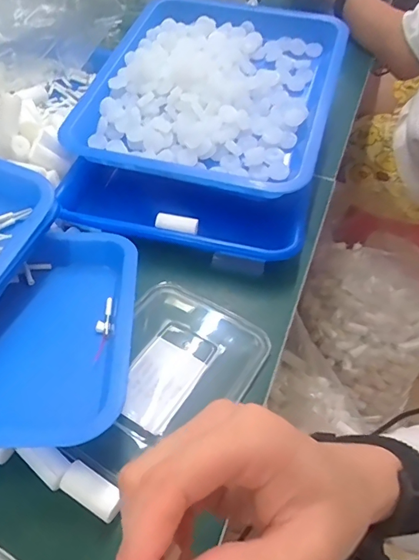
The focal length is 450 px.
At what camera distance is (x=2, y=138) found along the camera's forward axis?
450 millimetres

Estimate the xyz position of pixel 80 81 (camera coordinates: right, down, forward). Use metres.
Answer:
(-0.186, -0.283, 0.654)

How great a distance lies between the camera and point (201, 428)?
167mm

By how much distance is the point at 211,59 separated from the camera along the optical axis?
52.9 cm

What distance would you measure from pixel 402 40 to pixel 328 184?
0.333m

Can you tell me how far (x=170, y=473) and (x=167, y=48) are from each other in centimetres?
52.9

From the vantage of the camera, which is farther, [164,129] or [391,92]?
[391,92]

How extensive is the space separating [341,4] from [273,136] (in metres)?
0.423

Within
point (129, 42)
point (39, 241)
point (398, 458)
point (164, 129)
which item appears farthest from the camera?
point (129, 42)

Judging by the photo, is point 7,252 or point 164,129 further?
point 164,129

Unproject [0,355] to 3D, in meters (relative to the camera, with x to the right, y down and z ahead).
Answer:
(-0.169, 0.062, 0.348)

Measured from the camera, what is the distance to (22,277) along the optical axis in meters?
0.402

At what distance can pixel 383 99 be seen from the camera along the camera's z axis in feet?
3.416

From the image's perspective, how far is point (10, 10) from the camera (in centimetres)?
56.3

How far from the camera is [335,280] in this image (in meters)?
1.042

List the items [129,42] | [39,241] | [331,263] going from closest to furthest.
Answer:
[39,241], [129,42], [331,263]

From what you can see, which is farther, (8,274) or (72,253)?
(72,253)

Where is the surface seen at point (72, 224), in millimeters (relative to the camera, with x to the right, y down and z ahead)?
(-136, -53, 438)

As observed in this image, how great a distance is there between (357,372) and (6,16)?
87.4 centimetres

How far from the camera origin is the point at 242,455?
14.9 centimetres

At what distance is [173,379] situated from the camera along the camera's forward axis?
347mm

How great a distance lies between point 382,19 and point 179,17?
32.6cm

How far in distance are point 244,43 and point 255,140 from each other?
0.534 ft
